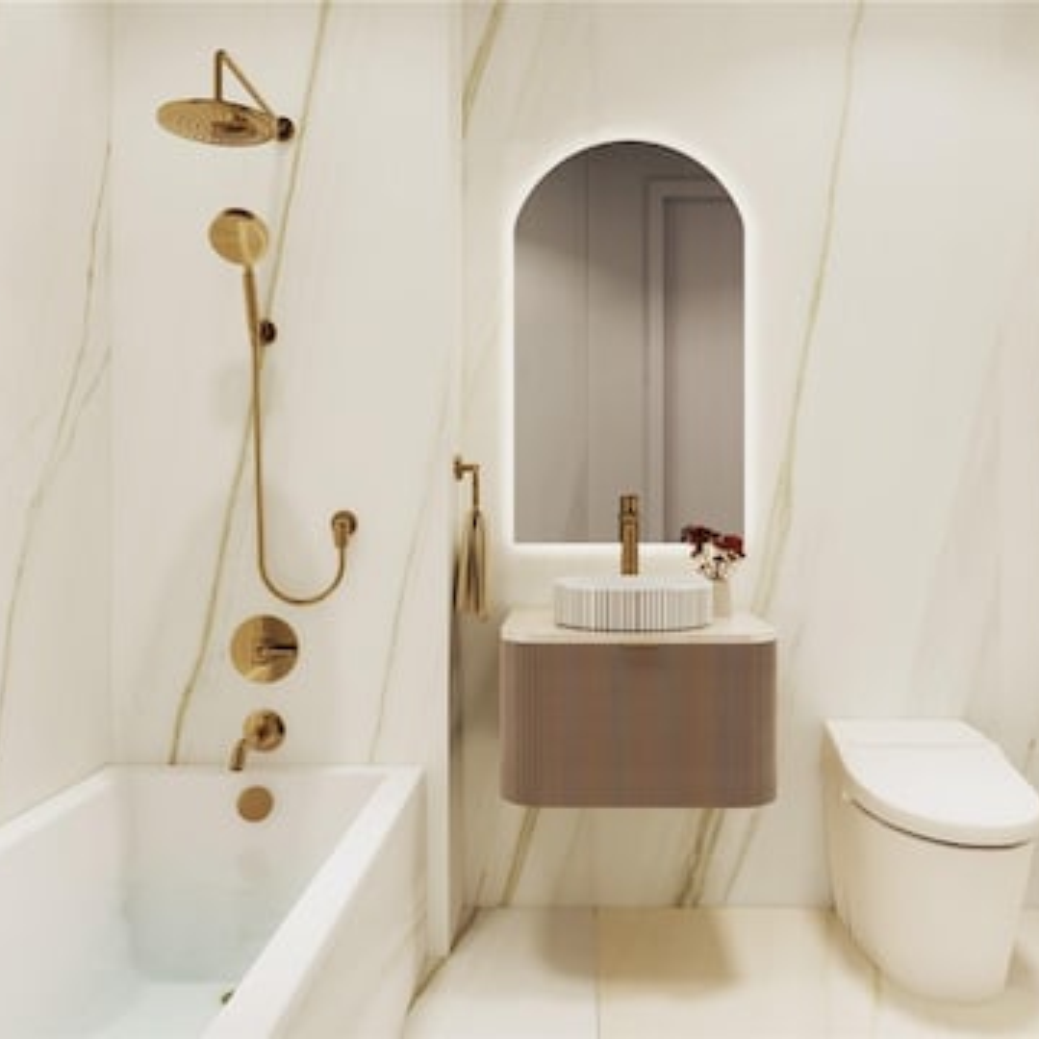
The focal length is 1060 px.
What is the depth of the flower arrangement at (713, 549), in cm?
231.1
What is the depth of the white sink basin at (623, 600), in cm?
192.6
